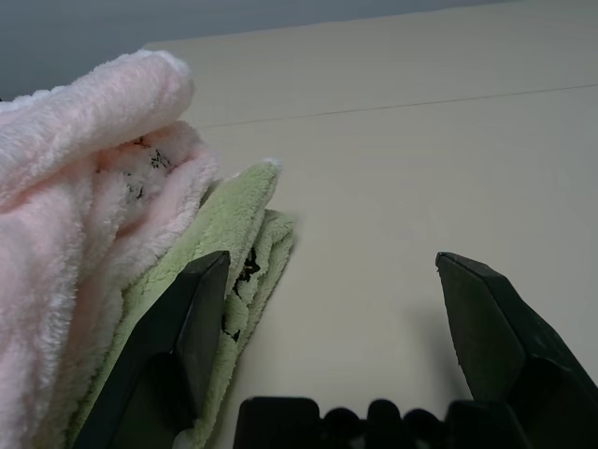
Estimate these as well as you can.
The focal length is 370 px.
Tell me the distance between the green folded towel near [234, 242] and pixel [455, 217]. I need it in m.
Roughly 0.127 metres.
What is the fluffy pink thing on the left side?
It looks like a soft pink towel.
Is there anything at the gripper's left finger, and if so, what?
A green towel
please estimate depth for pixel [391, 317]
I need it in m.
Somewhere near 0.154 metres.
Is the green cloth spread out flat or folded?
The green cloth is folded.
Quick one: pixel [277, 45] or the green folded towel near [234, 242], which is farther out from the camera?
Pixel [277, 45] lies farther out.
